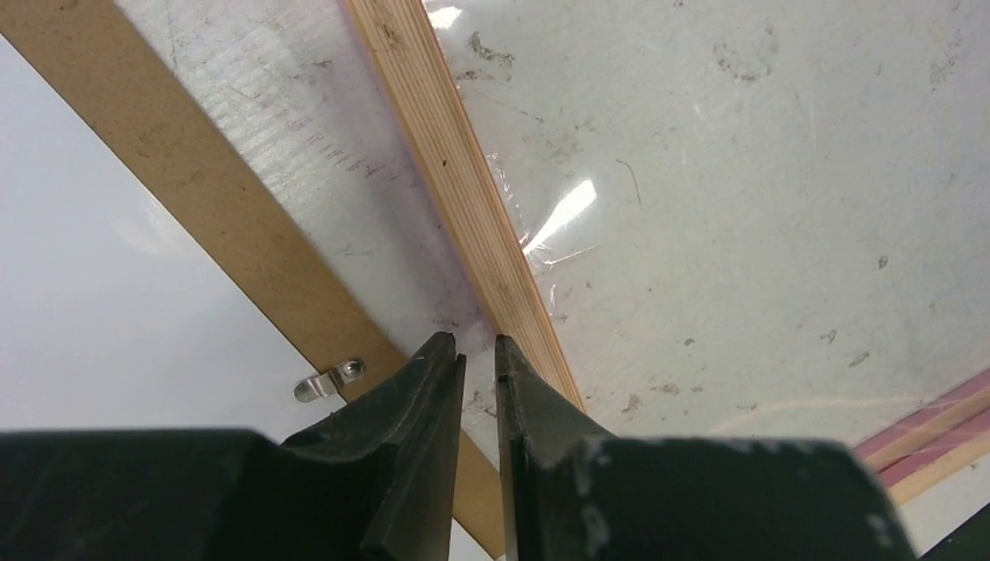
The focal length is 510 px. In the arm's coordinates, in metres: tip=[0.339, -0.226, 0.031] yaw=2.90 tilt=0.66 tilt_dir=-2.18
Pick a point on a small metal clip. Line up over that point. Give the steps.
Small metal clip: pixel (321, 385)
Going straight down, the gripper lands at: (460, 321)
Error right in the picture ≈ -0.045 m
Error up in the picture ≈ -0.017 m
Picture right, in the arm's axes = (cos(yaw), sin(yaw)) = (cos(2.90), sin(2.90)) = (-0.971, 0.239)
Picture up, in the arm's axes = (-sin(yaw), cos(yaw)) = (-0.239, -0.971)
Move = error right × picture right + error up × picture up = -0.045 × (-0.971, 0.239) + (-0.017) × (-0.239, -0.971) = (0.048, 0.006) m
Target = tip + move = (0.339, -0.226) + (0.048, 0.006) = (0.387, -0.220) m
Distance to move = √(0.048² + 0.006²) = 0.048 m
Lined up already (within 0.02 m)? 0.048 ≥ 0.02, so no
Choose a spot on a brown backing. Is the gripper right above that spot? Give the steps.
Brown backing: pixel (81, 43)
Going straight down, the gripper lands at: (460, 321)
Error right in the picture ≈ -0.093 m
Error up in the picture ≈ 0.080 m
Picture right, in the arm's axes = (cos(yaw), sin(yaw)) = (cos(2.90), sin(2.90)) = (-0.971, 0.239)
Picture up, in the arm's axes = (-sin(yaw), cos(yaw)) = (-0.239, -0.971)
Move = error right × picture right + error up × picture up = -0.093 × (-0.971, 0.239) + 0.080 × (-0.239, -0.971) = (0.071, -0.100) m
Target = tip + move = (0.339, -0.226) + (0.071, -0.100) = (0.410, -0.326) m
Distance to move = √(0.071² + (-0.100)²) = 0.123 m
Lined up (within 0.02 m)? 0.123 ≥ 0.02, so no
